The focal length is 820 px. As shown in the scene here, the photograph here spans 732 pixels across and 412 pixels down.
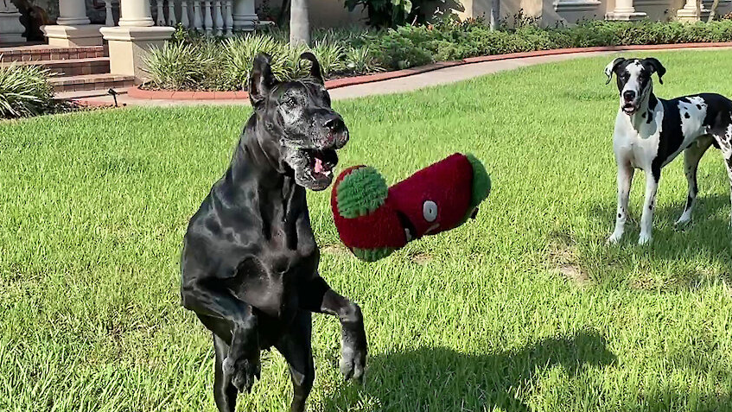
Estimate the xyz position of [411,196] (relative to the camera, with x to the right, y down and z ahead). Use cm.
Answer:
(17, -4, 308)

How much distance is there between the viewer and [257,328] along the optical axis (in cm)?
265

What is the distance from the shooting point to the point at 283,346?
2.91m

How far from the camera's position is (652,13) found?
96.5 ft

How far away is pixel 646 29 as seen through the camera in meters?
24.2

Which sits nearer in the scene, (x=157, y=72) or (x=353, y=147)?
(x=353, y=147)

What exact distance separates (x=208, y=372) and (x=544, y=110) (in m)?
8.76

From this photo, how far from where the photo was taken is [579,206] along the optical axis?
672 centimetres

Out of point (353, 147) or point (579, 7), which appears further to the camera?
point (579, 7)

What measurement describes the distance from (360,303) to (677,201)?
3.54 metres

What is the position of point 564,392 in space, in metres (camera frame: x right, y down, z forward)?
(0.89, 0.84, 3.61)

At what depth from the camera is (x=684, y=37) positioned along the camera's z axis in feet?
82.2

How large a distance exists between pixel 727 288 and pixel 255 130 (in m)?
3.53

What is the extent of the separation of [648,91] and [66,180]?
16.3ft

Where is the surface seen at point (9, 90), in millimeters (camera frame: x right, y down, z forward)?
(-4708, -1521, 11365)

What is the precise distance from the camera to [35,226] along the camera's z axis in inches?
242

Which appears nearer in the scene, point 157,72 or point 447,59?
point 157,72

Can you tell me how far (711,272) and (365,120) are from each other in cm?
608

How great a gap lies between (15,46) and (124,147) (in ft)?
26.5

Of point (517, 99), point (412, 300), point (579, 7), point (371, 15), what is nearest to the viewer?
point (412, 300)

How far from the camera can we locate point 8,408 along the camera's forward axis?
11.5ft

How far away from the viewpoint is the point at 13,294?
4.90 m

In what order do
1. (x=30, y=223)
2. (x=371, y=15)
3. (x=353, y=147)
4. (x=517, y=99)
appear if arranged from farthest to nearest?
(x=371, y=15), (x=517, y=99), (x=353, y=147), (x=30, y=223)
